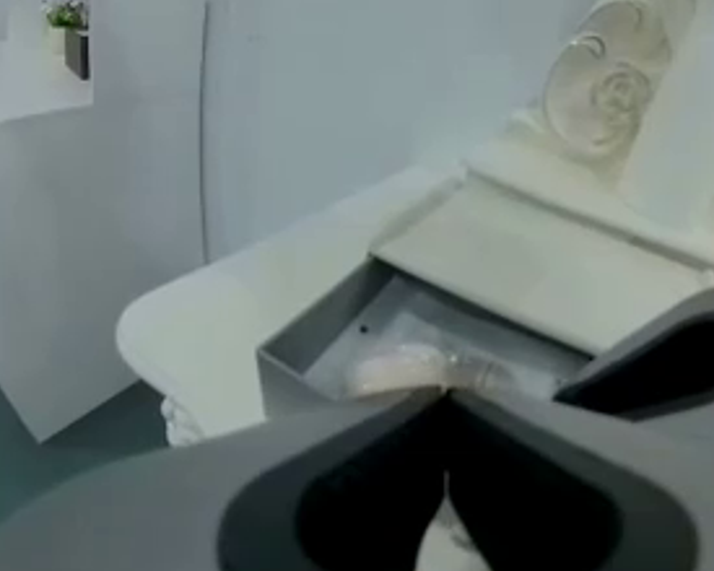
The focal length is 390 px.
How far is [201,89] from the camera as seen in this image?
79.2cm

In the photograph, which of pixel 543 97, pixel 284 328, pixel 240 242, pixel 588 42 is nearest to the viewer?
pixel 284 328

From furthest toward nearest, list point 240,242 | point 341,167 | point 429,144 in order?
point 240,242 → point 341,167 → point 429,144

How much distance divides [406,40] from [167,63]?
52.5 centimetres

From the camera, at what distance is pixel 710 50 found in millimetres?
207

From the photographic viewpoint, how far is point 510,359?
252 mm

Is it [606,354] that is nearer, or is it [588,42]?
[606,354]

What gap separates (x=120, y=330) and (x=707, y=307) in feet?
1.122

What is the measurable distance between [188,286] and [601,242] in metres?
0.332

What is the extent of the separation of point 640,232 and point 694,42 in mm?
182

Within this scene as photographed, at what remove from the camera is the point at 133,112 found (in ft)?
2.348

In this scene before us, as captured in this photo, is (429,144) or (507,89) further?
(429,144)

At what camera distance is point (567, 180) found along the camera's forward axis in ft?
1.160

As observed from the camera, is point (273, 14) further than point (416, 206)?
Yes

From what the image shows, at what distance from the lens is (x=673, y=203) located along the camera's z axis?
0.278 metres

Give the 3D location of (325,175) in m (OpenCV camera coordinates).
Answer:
(-0.059, -0.195, 0.687)

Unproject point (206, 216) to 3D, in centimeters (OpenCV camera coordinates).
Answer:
(-39.1, -16.6, 99.9)

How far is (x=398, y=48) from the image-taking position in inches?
19.43

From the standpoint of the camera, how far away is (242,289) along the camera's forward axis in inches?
12.27

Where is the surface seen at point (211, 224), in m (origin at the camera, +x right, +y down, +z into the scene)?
(-0.375, -0.146, 0.998)

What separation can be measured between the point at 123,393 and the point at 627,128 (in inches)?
51.32

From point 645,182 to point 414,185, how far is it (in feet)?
0.909

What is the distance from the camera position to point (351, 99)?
1.913 ft
